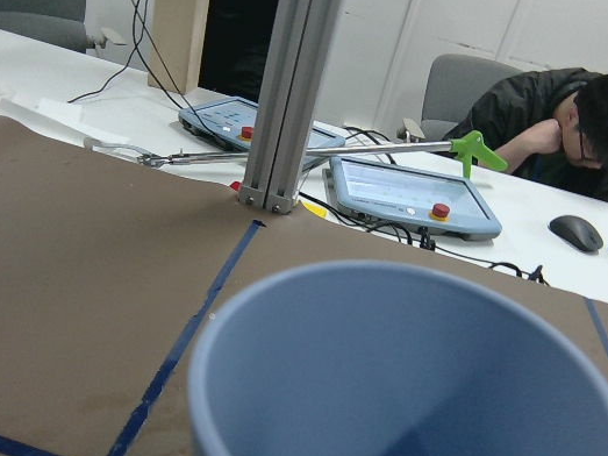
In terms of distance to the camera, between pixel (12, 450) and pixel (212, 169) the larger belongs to pixel (212, 169).
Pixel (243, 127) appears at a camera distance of 103.3 cm.
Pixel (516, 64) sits 234.6 cm from the camera.
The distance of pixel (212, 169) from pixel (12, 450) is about 65.2 cm.
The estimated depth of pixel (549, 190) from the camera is 127.4 cm.
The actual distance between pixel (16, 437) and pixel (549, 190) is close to 123.1 cm.
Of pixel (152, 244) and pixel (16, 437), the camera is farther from pixel (152, 244).
